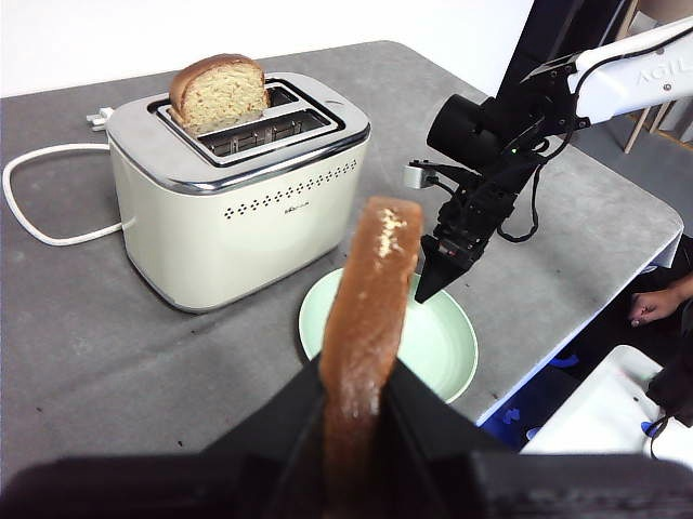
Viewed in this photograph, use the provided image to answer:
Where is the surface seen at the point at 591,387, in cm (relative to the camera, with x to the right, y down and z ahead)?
(27.3, 14.7, 56.9)

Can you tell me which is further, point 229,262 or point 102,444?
point 229,262

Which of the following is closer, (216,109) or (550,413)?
(216,109)

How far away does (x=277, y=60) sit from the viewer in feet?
3.254

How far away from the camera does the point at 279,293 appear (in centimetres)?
56.8

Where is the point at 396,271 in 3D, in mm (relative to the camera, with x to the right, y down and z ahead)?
(9, 3, 109)

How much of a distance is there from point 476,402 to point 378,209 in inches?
17.66

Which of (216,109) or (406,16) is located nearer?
(216,109)

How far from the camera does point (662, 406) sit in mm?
556

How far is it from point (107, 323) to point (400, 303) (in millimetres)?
472

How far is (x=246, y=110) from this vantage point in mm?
505

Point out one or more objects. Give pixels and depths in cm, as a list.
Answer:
- bread (369, 313): 10.3 cm

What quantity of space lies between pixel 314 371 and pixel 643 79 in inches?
17.34

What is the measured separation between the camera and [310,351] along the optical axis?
0.504 metres

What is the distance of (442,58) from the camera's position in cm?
139.4

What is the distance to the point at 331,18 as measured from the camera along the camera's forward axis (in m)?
1.043

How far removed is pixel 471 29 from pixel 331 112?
1.063m

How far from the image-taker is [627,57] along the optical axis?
0.411 meters
